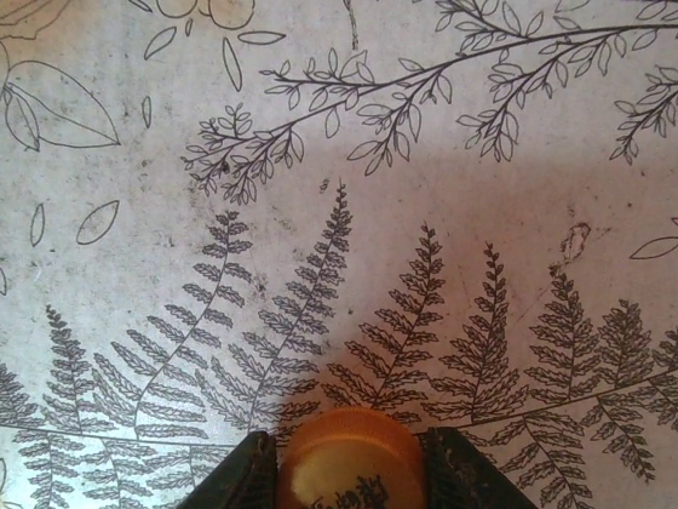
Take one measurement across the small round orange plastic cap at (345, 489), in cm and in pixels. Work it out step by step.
Physical size: about 2.8 cm
Edges: (277, 489), (425, 489)
Size in pixels = 425 - 277 = 148 px
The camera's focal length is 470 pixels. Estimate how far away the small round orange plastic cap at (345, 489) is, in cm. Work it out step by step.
Depth = focal length * physical size / size in pixels = 470 * 2.8 / 148 = 8.9 cm
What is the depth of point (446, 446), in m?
0.082
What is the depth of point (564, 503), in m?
0.096
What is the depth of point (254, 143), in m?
0.090
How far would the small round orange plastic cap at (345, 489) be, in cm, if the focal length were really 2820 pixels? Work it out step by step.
Depth = focal length * physical size / size in pixels = 2820 * 2.8 / 148 = 53.4 cm
